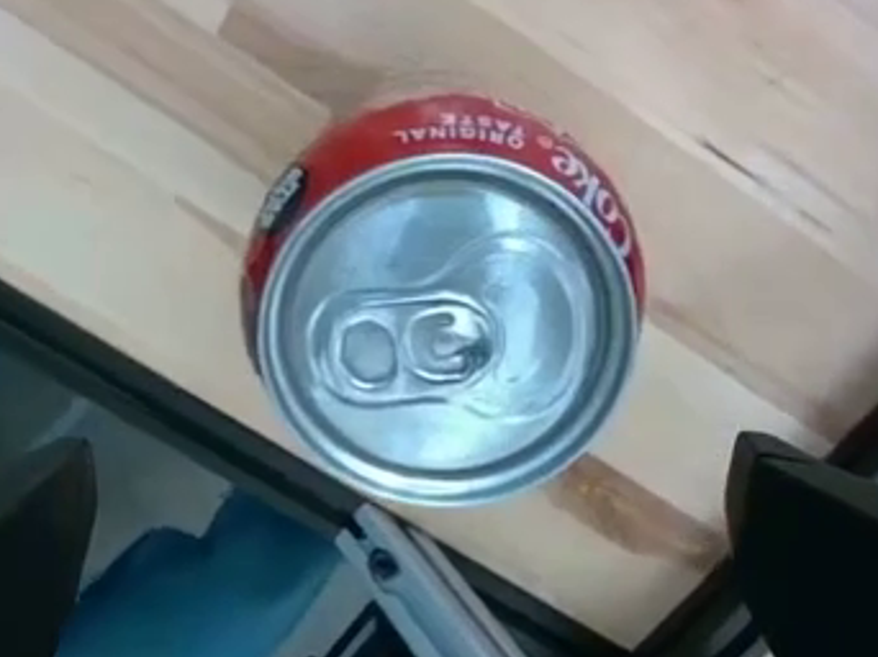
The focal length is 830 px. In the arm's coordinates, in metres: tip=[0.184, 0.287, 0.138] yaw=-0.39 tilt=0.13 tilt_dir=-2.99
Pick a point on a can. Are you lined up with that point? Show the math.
Can: pixel (440, 291)
Spot straight below the gripper: (426, 403)
Offset right in the image ≈ 0.001 m
Offset up in the image ≈ 0.018 m
Image right, in the arm's axes = (cos(yaw), sin(yaw)) = (cos(-0.39), sin(-0.39)) = (0.925, -0.380)
Image up, in the arm's axes = (-sin(yaw), cos(yaw)) = (0.380, 0.925)
Move = offset right · image right + offset up · image up = 0.001 · (0.925, -0.380) + 0.018 · (0.380, 0.925) = (0.008, 0.016) m
New position = tip + move = (0.184, 0.287) + (0.008, 0.016) = (0.192, 0.303) m
Distance to move = √(0.008² + 0.016²) = 0.018 m
Lined up (within 0.02 m)? 0.018 < 0.02, so yes
